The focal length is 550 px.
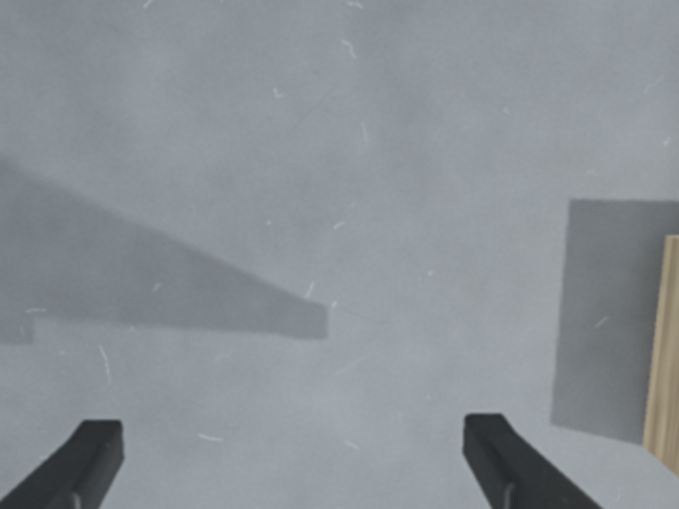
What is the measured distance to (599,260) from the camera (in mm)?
171

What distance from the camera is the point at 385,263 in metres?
0.17

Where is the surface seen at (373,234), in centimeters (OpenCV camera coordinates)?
(1.0, -0.6, 16.3)

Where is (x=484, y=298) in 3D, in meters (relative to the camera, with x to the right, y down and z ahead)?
(0.043, 0.013, 0.170)

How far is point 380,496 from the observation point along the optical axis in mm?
181

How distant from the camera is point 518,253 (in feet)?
0.55

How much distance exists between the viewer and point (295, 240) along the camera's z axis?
0.529ft

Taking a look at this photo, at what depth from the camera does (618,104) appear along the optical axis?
0.16m

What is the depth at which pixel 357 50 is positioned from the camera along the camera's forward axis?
0.15 metres

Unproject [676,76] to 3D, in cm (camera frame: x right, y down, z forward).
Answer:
(9.7, -5.2, 16.2)

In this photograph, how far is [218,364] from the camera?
0.548 ft

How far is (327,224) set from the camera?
6.35 inches
